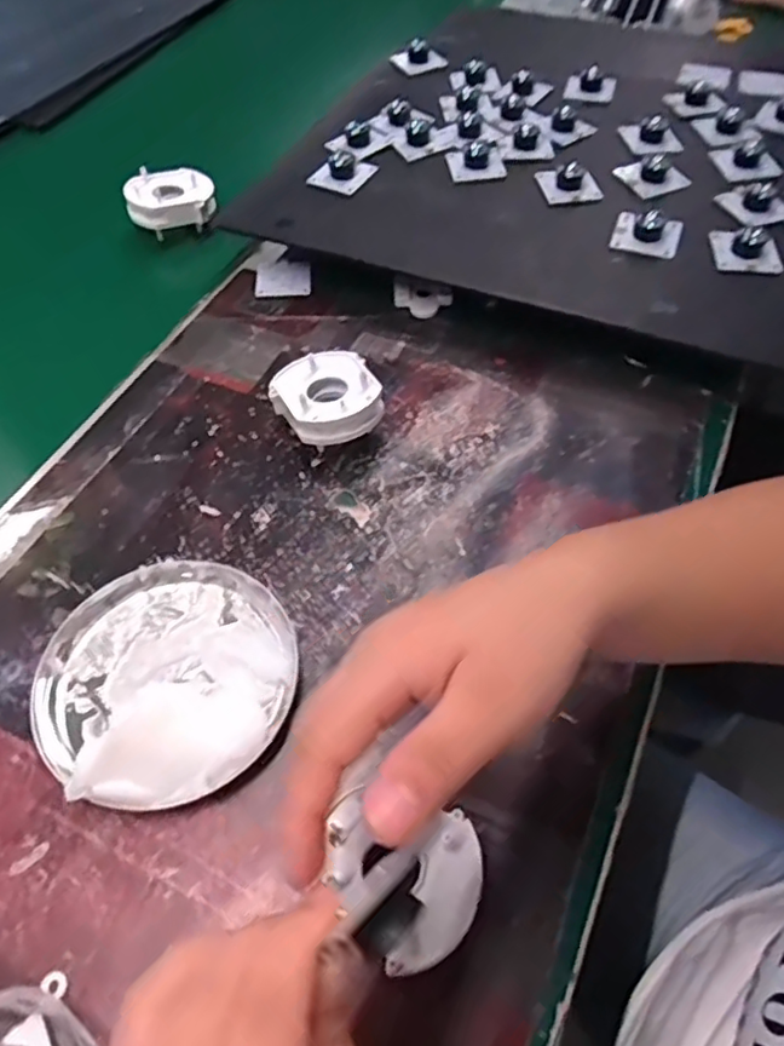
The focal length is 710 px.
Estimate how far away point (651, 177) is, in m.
0.542
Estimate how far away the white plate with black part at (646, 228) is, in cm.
50.7
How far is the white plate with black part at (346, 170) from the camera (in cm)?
56.6
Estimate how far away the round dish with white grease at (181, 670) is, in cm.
35.8
